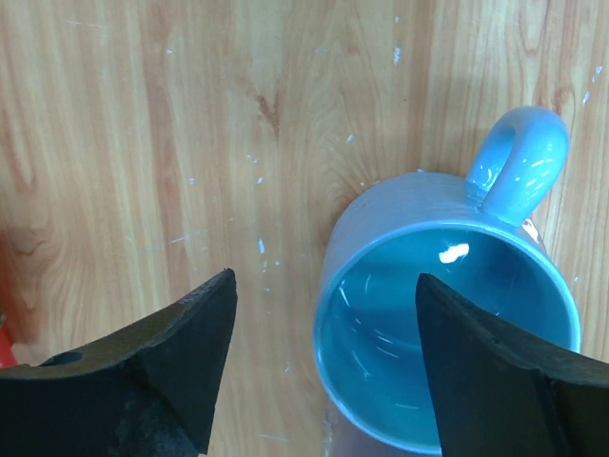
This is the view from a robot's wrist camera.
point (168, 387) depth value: 8.6 cm
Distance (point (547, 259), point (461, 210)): 3.1 cm
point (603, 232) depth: 20.1 cm
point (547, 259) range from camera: 12.5 cm
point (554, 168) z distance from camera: 12.7 cm
